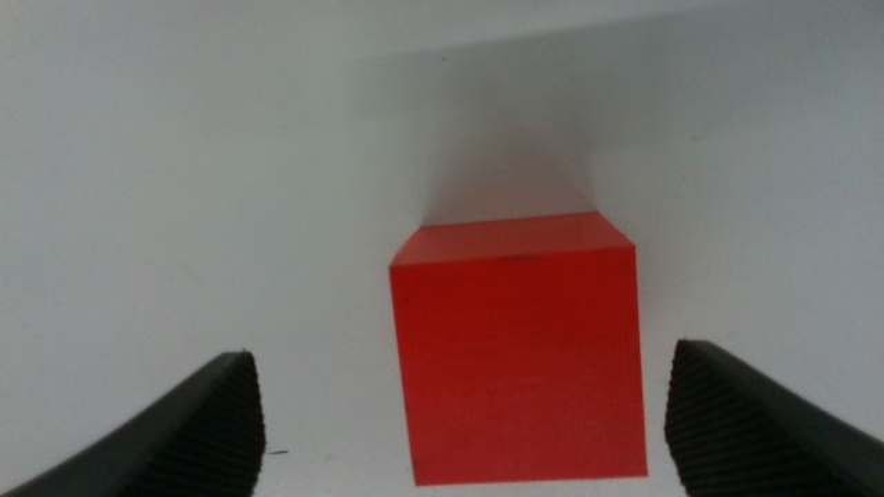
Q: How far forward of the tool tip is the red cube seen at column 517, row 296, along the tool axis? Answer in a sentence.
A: In the pointing direction, the distance still to close between the jaws and the red cube seen at column 517, row 296 is 14 mm.
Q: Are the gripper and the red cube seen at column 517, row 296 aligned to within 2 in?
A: yes
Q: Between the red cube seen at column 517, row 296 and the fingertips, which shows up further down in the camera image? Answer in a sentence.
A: In the camera image, the fingertips appear further down.
